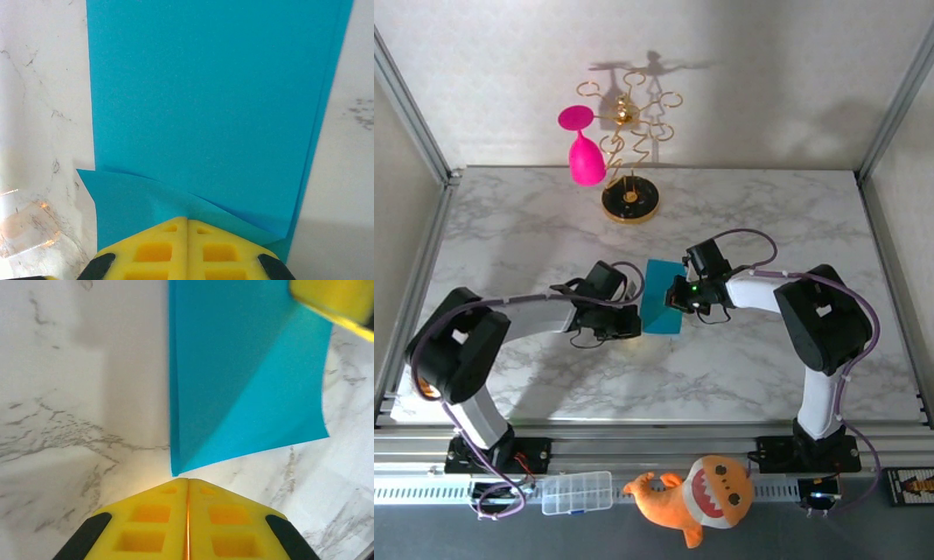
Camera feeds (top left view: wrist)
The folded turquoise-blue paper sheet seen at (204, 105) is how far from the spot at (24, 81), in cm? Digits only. 14.8
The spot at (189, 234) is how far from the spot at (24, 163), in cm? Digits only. 17.8
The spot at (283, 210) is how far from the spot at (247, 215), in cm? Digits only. 1.2
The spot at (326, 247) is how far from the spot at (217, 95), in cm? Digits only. 5.5
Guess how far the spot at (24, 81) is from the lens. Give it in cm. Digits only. 16.0
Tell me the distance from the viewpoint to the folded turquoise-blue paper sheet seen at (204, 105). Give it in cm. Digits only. 8.0
